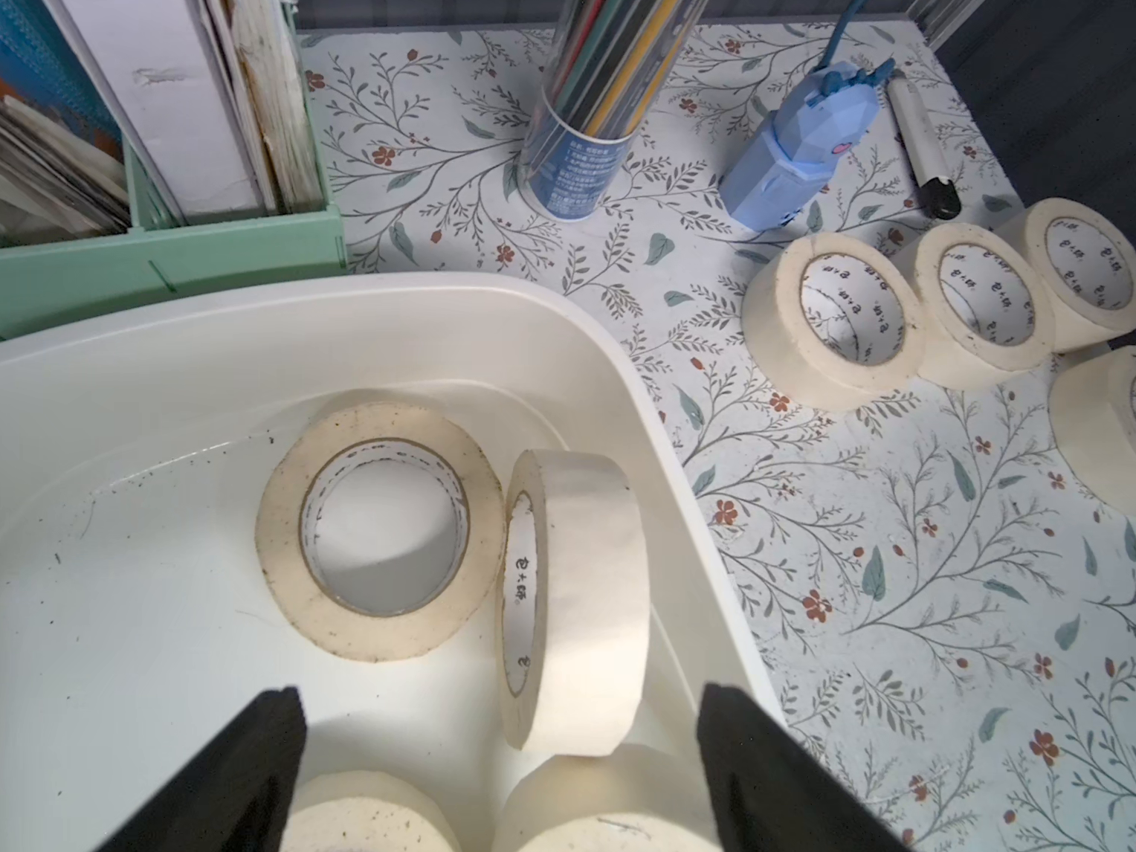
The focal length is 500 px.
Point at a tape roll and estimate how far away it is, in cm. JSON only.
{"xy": [824, 308], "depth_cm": 38.1}
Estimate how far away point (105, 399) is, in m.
0.219
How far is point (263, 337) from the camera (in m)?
0.223
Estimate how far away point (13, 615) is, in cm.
23.3
